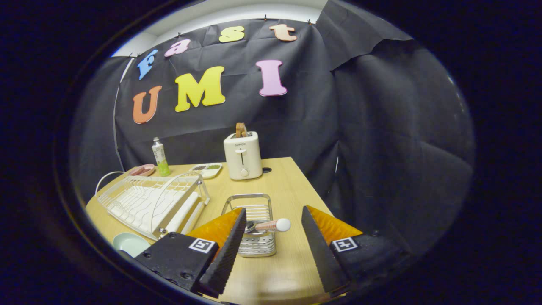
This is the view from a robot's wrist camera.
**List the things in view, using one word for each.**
toaster, bread, bottle, basket, rack, table, letters, curtain, gripper

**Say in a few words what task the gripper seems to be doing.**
handling an item over a wire basket

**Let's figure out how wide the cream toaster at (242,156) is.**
124 millimetres

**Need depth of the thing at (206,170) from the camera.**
567 millimetres

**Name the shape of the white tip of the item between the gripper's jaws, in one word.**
round

